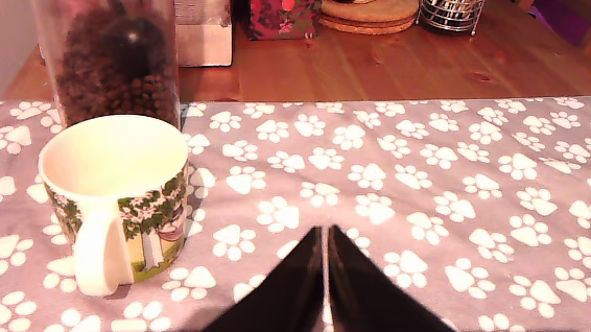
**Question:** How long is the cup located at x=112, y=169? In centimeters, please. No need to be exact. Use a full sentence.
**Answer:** The overall length of the cup located at x=112, y=169 works out to 11cm.

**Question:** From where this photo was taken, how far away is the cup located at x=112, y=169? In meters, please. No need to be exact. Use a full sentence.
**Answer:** In camera coordinates, the cup located at x=112, y=169 has a depth of 0.33m.

